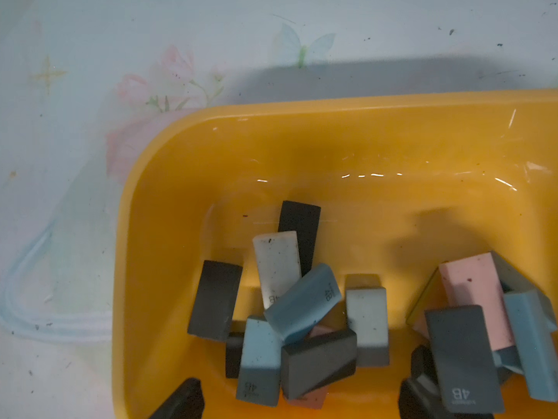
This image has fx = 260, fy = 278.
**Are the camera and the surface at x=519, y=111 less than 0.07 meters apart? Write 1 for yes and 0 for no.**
0

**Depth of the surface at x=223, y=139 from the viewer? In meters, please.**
0.14 meters

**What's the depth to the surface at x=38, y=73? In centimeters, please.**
22 centimeters

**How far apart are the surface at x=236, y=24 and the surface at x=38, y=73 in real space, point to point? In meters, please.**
0.15 meters

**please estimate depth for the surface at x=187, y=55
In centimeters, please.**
21 centimeters

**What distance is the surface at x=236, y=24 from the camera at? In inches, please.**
8 inches

